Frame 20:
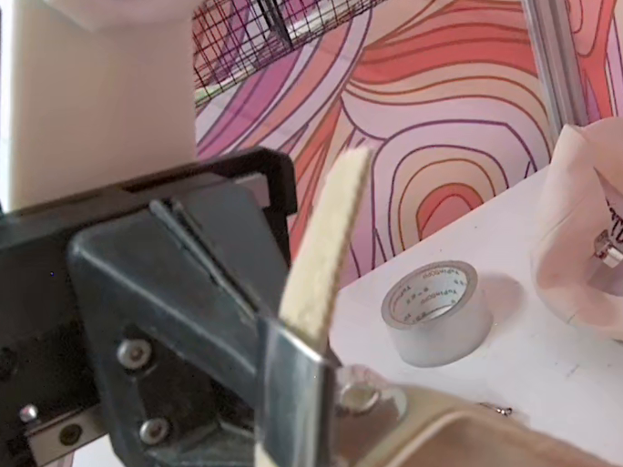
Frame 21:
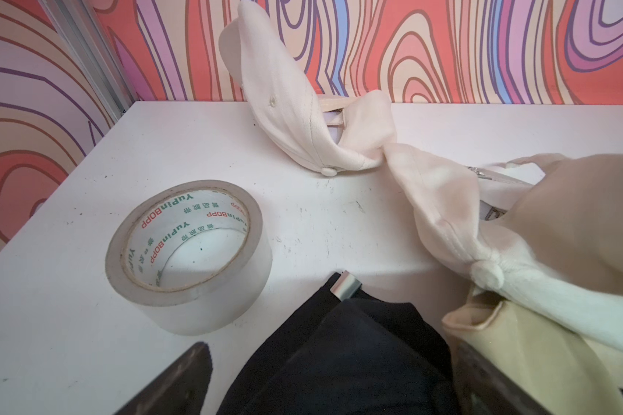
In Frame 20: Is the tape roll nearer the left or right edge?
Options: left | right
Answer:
right
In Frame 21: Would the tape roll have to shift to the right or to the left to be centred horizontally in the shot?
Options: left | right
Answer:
right
